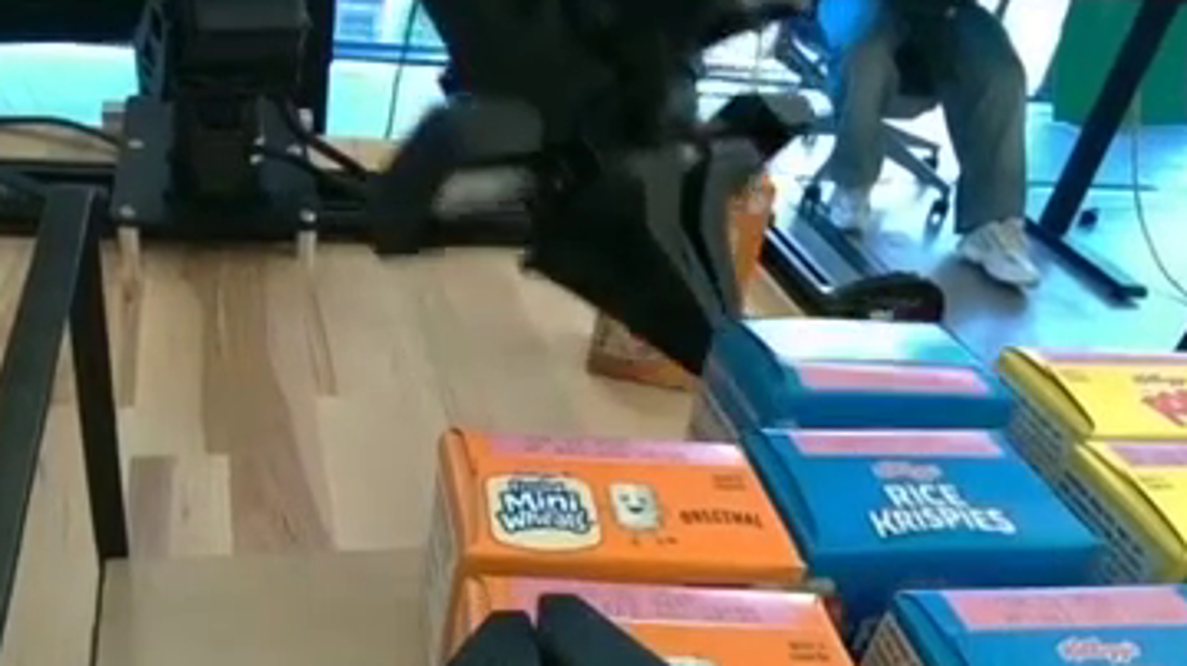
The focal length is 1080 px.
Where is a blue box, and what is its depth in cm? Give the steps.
Pixel: (849, 374)
Opposite edges: (704, 382), (987, 368)
Apparent span = √((987 − 704)² + (382 − 368)²) = 283 px
Real span ≈ 7.6 cm
Depth = focal length × real span / apparent span = 1080 × 7.6 / 283 = 29.0 cm
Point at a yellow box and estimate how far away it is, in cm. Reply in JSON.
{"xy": [1185, 502], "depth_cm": 24.9}
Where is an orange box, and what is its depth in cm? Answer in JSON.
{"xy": [628, 512], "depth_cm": 22.3}
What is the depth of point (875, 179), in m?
3.258
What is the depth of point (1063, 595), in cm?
21.7
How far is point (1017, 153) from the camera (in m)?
3.046
